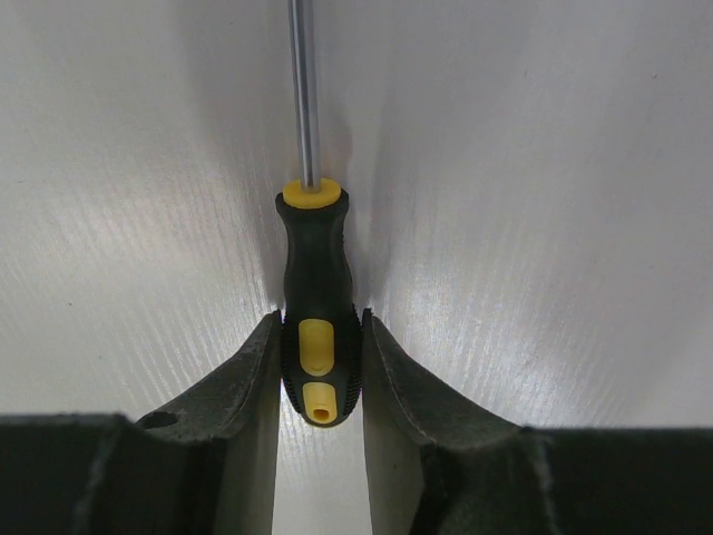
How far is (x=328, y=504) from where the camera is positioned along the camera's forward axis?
24.1cm

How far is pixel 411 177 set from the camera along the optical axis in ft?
0.413

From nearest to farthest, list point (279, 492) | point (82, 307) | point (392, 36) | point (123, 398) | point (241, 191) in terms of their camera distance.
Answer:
point (392, 36) < point (241, 191) < point (82, 307) < point (123, 398) < point (279, 492)

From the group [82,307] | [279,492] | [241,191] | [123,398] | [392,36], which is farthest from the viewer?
[279,492]

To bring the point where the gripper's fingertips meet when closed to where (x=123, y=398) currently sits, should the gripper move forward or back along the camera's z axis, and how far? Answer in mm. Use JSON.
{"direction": "forward", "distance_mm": 28}

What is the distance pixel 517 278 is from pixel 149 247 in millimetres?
110

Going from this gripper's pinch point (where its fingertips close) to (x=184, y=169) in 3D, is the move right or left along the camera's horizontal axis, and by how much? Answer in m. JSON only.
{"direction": "left", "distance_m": 0.033}

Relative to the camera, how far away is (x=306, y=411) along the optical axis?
0.145m

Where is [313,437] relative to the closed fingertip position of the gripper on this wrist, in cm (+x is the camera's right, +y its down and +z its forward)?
(-0.8, 5.5, 5.3)

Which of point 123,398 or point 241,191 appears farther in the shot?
point 123,398

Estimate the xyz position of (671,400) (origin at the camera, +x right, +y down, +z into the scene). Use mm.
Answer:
(127, 54, 200)

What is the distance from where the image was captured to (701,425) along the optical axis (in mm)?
35

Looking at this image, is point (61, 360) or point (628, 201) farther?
point (61, 360)

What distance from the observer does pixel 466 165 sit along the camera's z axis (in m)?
0.125

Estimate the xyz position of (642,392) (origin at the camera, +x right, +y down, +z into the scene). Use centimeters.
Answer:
(11.3, 5.0, 19.5)

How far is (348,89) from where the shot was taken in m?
0.110

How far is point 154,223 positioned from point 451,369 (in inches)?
4.49

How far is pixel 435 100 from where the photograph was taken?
113mm

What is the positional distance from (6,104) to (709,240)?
192 millimetres

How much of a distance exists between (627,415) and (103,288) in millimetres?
208

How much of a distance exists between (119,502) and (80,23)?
0.100 m

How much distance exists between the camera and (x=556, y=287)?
0.155m

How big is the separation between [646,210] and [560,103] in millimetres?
46

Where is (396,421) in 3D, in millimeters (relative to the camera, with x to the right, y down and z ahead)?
(6, 23, 72)

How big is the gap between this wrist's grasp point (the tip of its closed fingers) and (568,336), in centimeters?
8.7

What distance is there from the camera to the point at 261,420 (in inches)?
3.21

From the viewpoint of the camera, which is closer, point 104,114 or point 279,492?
point 104,114
